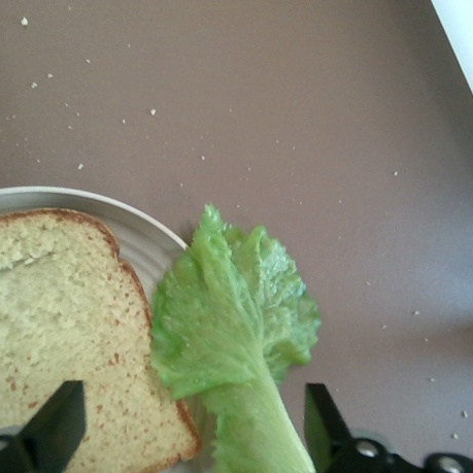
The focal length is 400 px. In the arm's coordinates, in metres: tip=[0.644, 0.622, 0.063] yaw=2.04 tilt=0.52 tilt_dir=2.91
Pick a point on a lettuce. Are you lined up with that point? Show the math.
Lettuce: at (236, 318)
Spot straight below the gripper: (174, 388)
Error right in the picture: about 0.030 m
Error up in the picture: about 0.034 m
Picture right, in the arm's axes = (cos(yaw), sin(yaw)) = (cos(2.04), sin(2.04)) = (-0.452, 0.892)
Picture up, in the arm's axes = (-sin(yaw), cos(yaw)) = (-0.892, -0.452)
Move = error right * picture right + error up * picture up = 0.030 * (-0.452, 0.892) + 0.034 * (-0.892, -0.452) = (-0.044, 0.011) m
Goal = tip + move = (0.644, 0.622) + (-0.044, 0.011) = (0.600, 0.633) m
Distance to move = sqrt((-0.044)^2 + 0.011^2) = 0.045 m
Lined up (within 0.02 m)? 0.045 >= 0.02, so no
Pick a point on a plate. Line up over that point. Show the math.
Plate: at (151, 247)
Spot straight below the gripper: (174, 388)
Error right in the picture: about -0.013 m
Error up in the picture: about 0.074 m
Picture right, in the arm's axes = (cos(yaw), sin(yaw)) = (cos(2.04), sin(2.04)) = (-0.452, 0.892)
Picture up, in the arm's axes = (-sin(yaw), cos(yaw)) = (-0.892, -0.452)
Move = error right * picture right + error up * picture up = -0.013 * (-0.452, 0.892) + 0.074 * (-0.892, -0.452) = (-0.060, -0.045) m
Goal = tip + move = (0.644, 0.622) + (-0.060, -0.045) = (0.584, 0.577) m
Distance to move = sqrt((-0.060)^2 + (-0.045)^2) = 0.075 m
Already lined up (within 0.02 m)? 0.075 >= 0.02, so no
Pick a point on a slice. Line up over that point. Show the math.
Slice: at (23, 303)
Spot straight below the gripper: (174, 388)
Error right in the picture: about -0.074 m
Error up in the picture: about 0.040 m
Picture right, in the arm's axes = (cos(yaw), sin(yaw)) = (cos(2.04), sin(2.04)) = (-0.452, 0.892)
Picture up, in the arm's axes = (-sin(yaw), cos(yaw)) = (-0.892, -0.452)
Move = error right * picture right + error up * picture up = -0.074 * (-0.452, 0.892) + 0.040 * (-0.892, -0.452) = (-0.002, -0.084) m
Goal = tip + move = (0.644, 0.622) + (-0.002, -0.084) = (0.642, 0.538) m
Distance to move = sqrt((-0.002)^2 + (-0.084)^2) = 0.084 m
Already lined up (within 0.02 m)? 0.084 >= 0.02, so no
